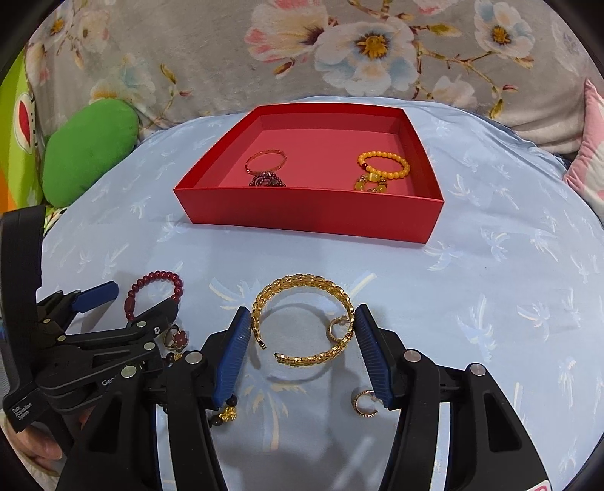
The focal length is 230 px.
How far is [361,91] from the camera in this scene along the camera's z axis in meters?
0.428

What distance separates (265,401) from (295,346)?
0.041m

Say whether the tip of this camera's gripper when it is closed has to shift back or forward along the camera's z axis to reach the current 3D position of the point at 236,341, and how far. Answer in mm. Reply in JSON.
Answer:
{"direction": "back", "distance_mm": 35}

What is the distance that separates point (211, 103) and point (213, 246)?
0.477m

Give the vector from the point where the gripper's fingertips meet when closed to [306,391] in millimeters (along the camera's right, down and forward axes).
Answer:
(1, 46, -5)

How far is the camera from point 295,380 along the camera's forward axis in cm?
13.0

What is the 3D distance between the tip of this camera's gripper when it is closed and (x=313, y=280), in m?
0.025

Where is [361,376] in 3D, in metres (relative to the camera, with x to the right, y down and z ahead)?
(0.036, 0.075, 0.127)

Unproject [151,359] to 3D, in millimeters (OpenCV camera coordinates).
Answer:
(-81, 56, 96)

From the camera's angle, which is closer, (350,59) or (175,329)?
(175,329)

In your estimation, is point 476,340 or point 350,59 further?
point 350,59

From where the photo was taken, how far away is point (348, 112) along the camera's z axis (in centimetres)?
31.5

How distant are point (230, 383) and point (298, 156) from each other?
283 millimetres

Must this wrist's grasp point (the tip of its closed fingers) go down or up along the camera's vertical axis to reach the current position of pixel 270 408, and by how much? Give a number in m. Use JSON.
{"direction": "down", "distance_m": 0.057}

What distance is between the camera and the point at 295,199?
178mm

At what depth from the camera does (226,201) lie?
0.637 feet

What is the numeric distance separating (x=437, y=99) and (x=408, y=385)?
1.950ft

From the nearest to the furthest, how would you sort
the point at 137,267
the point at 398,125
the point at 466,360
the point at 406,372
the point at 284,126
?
the point at 406,372, the point at 466,360, the point at 137,267, the point at 398,125, the point at 284,126

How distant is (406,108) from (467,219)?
270 mm

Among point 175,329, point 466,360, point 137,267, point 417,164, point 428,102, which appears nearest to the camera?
point 466,360

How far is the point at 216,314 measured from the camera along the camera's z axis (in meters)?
0.162

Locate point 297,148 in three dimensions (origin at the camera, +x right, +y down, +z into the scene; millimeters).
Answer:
(-8, -150, 310)

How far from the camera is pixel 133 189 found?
307mm

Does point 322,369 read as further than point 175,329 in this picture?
No

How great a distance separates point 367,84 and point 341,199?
428 mm

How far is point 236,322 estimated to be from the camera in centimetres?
10.4

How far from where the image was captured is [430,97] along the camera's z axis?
0.395 meters
